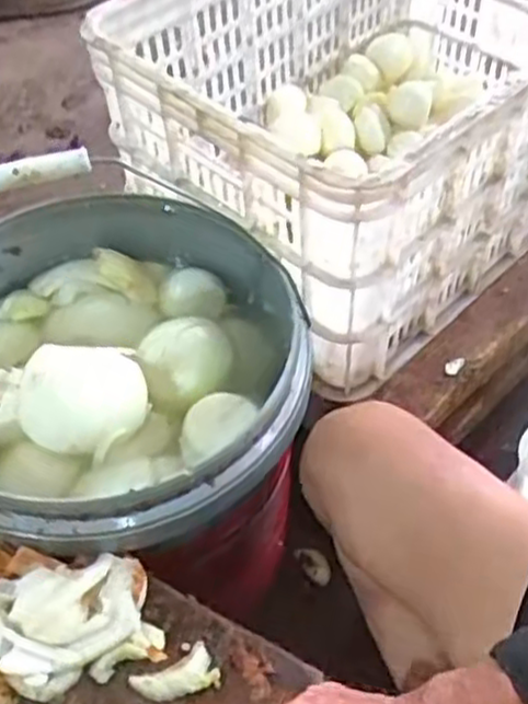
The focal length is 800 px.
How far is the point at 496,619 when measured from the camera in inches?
20.23

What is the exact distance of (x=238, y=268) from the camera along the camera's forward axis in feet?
2.29

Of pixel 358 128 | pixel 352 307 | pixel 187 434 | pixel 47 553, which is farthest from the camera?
pixel 358 128

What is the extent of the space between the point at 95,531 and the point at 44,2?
3.842 ft

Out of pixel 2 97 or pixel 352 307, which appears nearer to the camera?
pixel 352 307

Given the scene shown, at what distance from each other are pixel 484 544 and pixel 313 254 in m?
0.27

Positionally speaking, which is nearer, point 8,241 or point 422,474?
point 422,474

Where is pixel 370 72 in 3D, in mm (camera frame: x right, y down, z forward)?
(130, -337, 965)

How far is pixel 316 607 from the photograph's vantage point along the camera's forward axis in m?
0.87

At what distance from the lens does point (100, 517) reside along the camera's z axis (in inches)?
20.64

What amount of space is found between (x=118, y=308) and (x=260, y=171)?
16.9cm

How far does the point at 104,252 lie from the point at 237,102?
0.964ft

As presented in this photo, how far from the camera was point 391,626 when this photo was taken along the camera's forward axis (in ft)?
1.84

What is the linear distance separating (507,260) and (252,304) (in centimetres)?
36.0

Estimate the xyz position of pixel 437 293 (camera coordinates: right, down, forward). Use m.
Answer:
(0.176, -0.059, 0.798)

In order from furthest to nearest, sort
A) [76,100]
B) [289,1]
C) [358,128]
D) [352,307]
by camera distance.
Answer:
[76,100]
[358,128]
[289,1]
[352,307]

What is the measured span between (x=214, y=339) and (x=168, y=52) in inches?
12.44

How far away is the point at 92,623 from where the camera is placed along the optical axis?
20.13 inches

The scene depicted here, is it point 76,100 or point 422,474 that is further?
point 76,100

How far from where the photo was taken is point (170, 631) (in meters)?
0.52

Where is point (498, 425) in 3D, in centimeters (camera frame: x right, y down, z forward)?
(28.9, 9.0, 96.1)

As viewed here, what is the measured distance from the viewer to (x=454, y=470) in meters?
0.56

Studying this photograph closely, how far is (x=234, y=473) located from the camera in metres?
0.55
